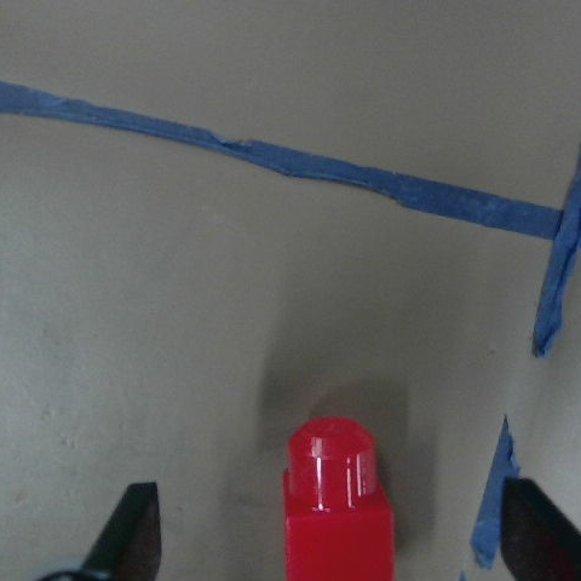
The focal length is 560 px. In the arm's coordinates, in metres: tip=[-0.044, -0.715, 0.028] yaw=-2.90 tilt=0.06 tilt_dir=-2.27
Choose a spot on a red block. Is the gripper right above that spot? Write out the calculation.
Red block: pixel (338, 508)
Going straight down, the gripper lands at: (326, 492)
Error right in the picture ≈ 0.003 m
Error up in the picture ≈ -0.005 m
Picture right, in the arm's axes = (cos(yaw), sin(yaw)) = (cos(-2.90), sin(-2.90)) = (-0.971, -0.239)
Picture up, in the arm's axes = (-sin(yaw), cos(yaw)) = (0.239, -0.971)
Move = error right × picture right + error up × picture up = 0.003 × (-0.971, -0.239) + (-0.005) × (0.239, -0.971) = (-0.004, 0.004) m
Target = tip + move = (-0.044, -0.715) + (-0.004, 0.004) = (-0.048, -0.711) m
Distance to move = √((-0.004)² + 0.004²) = 0.006 m
Lined up (within 0.02 m)? 0.006 < 0.02, so yes
